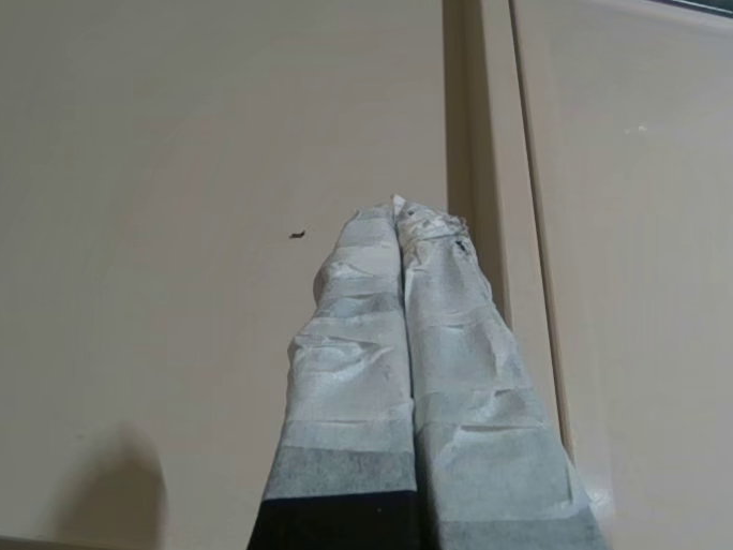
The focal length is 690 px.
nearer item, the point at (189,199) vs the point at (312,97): the point at (189,199)
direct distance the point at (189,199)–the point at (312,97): 0.083 metres
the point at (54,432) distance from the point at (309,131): 0.164 metres
